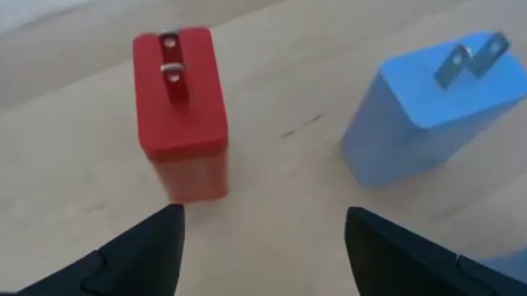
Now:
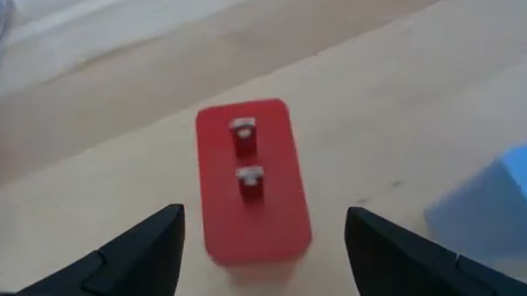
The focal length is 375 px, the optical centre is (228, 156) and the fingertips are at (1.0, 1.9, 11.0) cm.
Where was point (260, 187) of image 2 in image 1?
[184, 89]
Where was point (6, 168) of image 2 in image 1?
out of view
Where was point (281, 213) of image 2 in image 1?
[203, 113]
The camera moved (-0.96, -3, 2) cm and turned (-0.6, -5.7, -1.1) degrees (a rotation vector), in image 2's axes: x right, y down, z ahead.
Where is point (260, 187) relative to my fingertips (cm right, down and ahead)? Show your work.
In image 1: (184, 89)
Lens distortion: small
Without the rotation = (184, 89) rotated by (0.6, 5.7, 1.1) degrees = (223, 85)
Parallax in y = 85 - 187 = -102 px
Pixels from centre = 85 - 156 = -71 px
Depth = (focal length * move down - pixels from centre * move ahead) / parallax = (375 * (-3) - (-71) * 2) / (-102) = (-1125 - (-142)) / (-102) = -983 / (-102) = 9.6 cm
Right of the camera = (x - centre x) * depth / focal length = (260 - 228) * 9.6 / 375 = 0.8 cm
Down from the camera = (y - centre y) * depth / focal length = (187 - 156) * 9.6 / 375 = 0.8 cm
From the fingertips = (right, down, depth) - fingertips = (0.8, 0.8, 9.6) - (1.0, 1.9, 11.0) = (-0.2, -1.1, -1.4) cm
Between the fingers? maybe
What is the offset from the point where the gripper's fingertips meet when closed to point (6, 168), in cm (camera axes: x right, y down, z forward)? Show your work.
In image 1: out of view, so can't triangulate
Depth by eye ~ 17.3 cm
Right of the camera ~ -10.4 cm
Down from the camera ~ 0.5 cm
From the fingertips = (right, down, depth) - fingertips = (-10.4, 0.5, 17.3) - (1.0, 1.9, 11.0) = (-11.4, -1.4, 6.3) cm
Between the fingers? no
